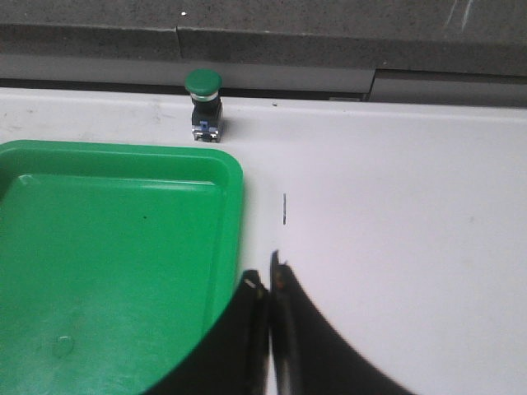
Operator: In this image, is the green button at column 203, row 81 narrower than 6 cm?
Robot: yes
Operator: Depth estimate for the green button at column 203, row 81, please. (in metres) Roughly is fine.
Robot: 0.41
